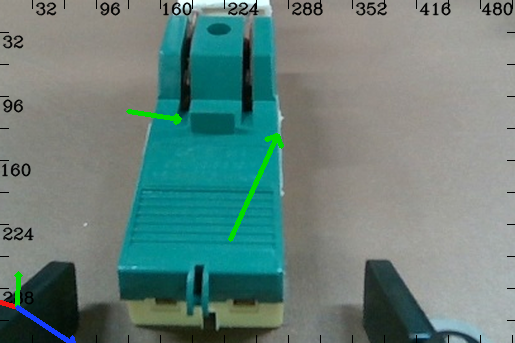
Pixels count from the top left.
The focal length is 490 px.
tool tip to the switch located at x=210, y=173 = 0.045 m
